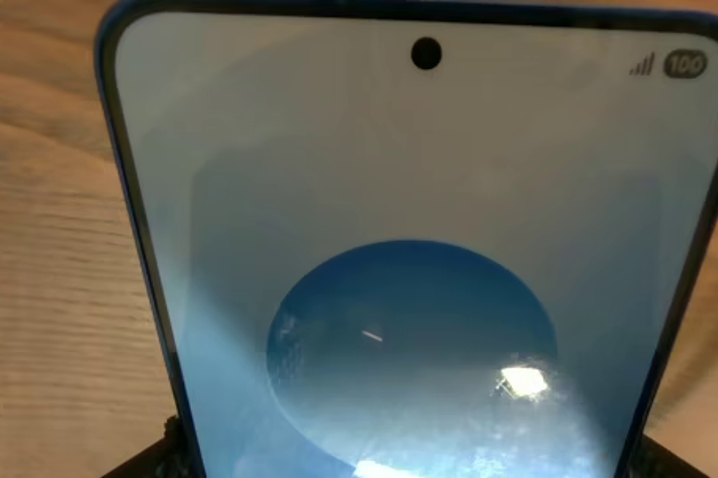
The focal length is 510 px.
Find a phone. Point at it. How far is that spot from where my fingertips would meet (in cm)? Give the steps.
Where the fingertips would meet: pixel (405, 464), depth ≈ 9.5 cm
Phone: pixel (425, 172), depth ≈ 6.0 cm
Forward = object depth − fingertip depth = 6.0 − 9.5 = -3.5 cm
Right of the fingertips ≈ 0.3 cm
Down from the fingertips ≈ -4.7 cm
Total distance = √(forward² + right² + down²) = √((-3.5)² + 0.3² + (-4.7)²) = 5.9 cm
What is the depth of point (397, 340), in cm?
7.1
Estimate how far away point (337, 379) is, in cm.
7.4
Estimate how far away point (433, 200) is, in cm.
6.2
